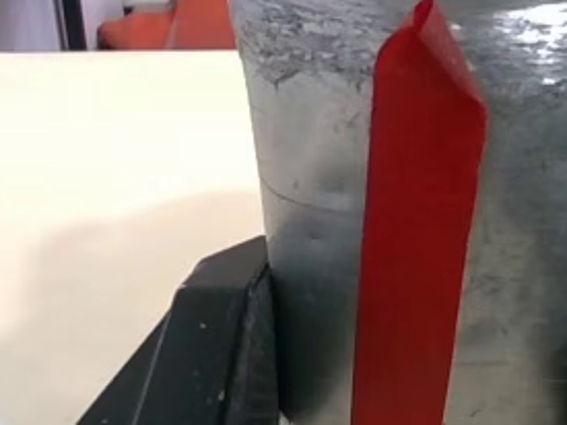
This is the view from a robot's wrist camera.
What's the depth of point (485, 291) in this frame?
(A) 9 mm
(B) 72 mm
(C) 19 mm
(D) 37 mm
B
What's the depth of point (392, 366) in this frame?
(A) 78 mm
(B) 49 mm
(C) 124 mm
A
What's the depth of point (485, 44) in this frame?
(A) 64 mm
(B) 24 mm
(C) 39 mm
A
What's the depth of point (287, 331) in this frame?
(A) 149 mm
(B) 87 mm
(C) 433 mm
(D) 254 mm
B
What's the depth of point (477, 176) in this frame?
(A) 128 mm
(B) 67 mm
B
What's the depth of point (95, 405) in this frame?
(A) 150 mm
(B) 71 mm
B
